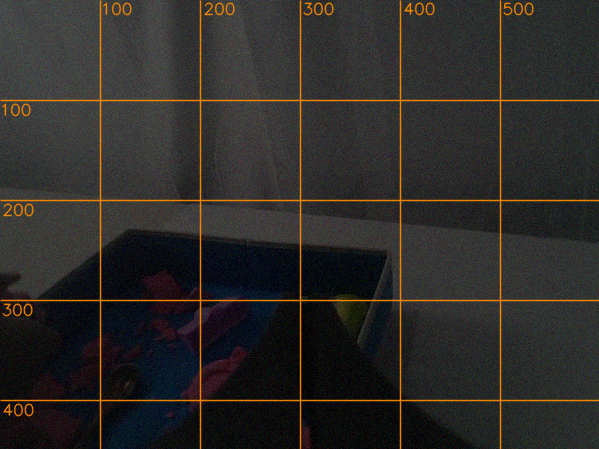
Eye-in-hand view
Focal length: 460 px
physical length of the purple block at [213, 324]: 10 centimetres.
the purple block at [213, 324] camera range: 58 centimetres.
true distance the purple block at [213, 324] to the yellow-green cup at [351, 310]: 17 centimetres.
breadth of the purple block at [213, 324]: 4 centimetres.
